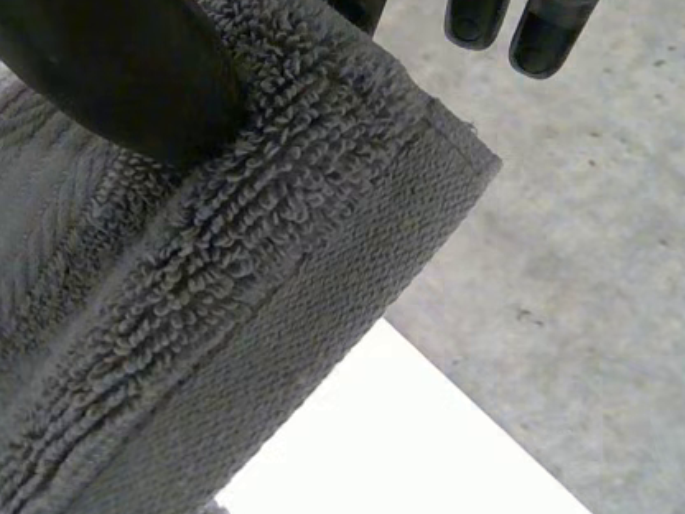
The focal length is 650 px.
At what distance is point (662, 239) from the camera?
646mm

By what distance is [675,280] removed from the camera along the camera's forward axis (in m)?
0.65

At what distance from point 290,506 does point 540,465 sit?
38.3 centimetres

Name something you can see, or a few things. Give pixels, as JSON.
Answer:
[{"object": "towel", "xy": [91, 376]}]

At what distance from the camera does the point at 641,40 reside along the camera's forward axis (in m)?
0.62

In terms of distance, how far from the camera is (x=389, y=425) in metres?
0.56

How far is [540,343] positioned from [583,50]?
29.5 cm

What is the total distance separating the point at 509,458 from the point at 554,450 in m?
0.06

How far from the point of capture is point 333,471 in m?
0.47

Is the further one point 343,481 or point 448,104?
point 448,104

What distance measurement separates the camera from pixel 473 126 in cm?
67.6

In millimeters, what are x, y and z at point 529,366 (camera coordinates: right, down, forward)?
(192, 112, 699)

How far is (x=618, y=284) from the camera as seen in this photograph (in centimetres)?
66.4

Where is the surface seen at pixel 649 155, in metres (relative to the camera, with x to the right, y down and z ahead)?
(0.290, -0.097, 0.638)

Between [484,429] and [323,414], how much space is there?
0.788 feet

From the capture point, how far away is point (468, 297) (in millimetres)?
706

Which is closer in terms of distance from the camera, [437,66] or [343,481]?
[343,481]
